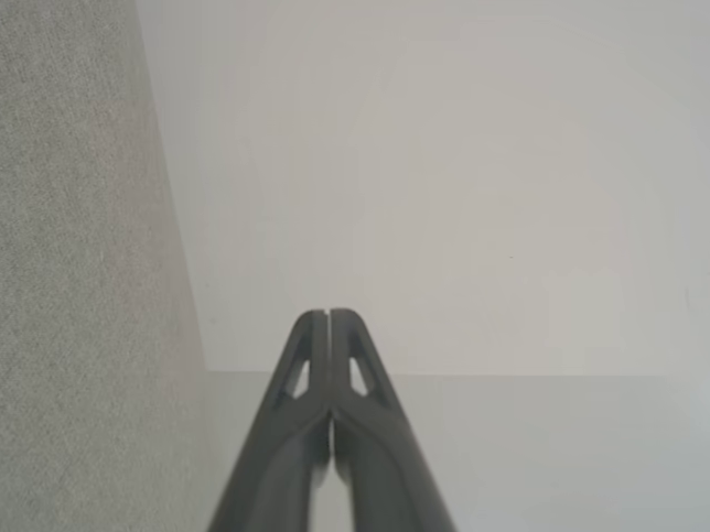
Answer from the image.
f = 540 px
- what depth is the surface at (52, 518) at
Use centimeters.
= 24.7
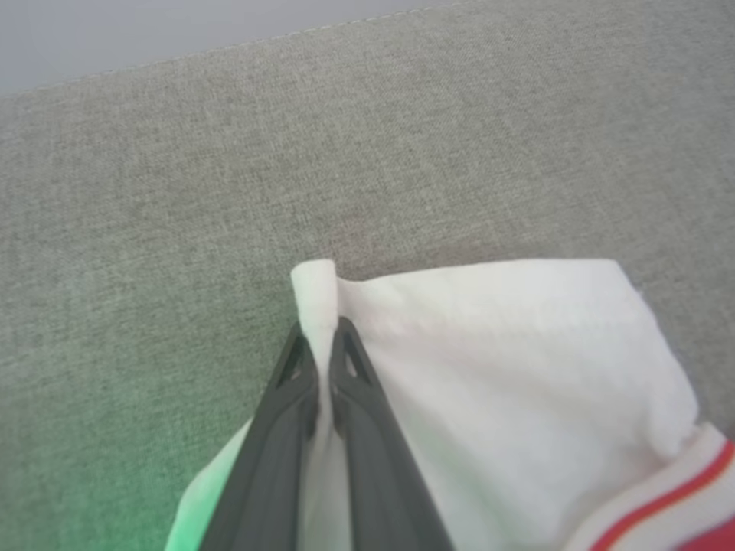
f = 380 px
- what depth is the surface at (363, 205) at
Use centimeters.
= 11.2
